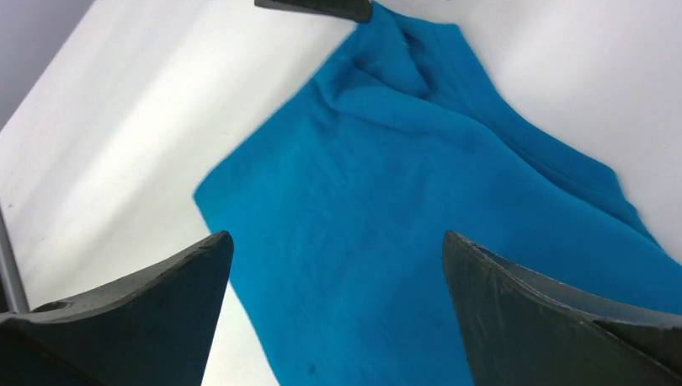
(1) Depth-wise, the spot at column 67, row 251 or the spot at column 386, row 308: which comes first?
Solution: the spot at column 386, row 308
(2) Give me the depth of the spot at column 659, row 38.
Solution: roughly 19.8 centimeters
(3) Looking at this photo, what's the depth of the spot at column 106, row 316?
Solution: roughly 7.0 centimeters
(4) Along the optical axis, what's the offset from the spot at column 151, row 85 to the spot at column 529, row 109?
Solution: roughly -17.1 centimeters
